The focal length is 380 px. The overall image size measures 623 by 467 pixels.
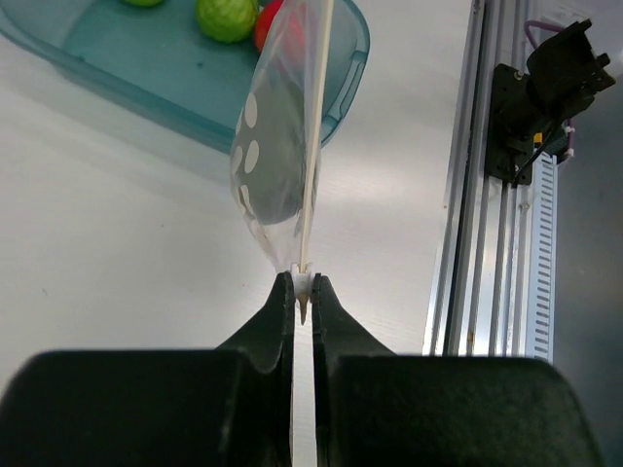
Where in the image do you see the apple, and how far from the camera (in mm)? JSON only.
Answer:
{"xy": [225, 17], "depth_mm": 428}

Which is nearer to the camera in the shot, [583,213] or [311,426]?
[311,426]

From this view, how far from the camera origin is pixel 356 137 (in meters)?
0.493

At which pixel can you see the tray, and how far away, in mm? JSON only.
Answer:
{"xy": [146, 74], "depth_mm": 447}

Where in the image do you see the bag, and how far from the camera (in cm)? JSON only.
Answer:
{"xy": [255, 117], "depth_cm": 20.7}

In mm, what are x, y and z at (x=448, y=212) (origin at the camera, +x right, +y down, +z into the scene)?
(176, -32, 493)

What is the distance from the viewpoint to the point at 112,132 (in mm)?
420

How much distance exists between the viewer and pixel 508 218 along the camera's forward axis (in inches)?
20.03

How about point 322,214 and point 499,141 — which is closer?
point 322,214

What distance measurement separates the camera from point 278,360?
70 millimetres

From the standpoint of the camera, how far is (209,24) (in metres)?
0.439

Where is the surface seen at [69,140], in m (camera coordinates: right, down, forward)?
(-0.264, -0.105, 0.407)

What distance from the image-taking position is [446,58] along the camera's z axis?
1.876 feet

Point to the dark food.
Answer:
[280, 170]

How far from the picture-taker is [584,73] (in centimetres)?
41.5

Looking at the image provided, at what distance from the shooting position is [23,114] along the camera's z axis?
40.4 centimetres

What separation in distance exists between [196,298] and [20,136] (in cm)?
25.3

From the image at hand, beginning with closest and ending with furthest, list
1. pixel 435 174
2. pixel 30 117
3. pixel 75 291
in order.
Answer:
pixel 75 291 → pixel 30 117 → pixel 435 174

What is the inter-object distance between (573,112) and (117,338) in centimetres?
57.4

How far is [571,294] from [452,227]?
0.604 ft

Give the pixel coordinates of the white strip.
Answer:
(315, 126)

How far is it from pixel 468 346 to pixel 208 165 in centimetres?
36.8
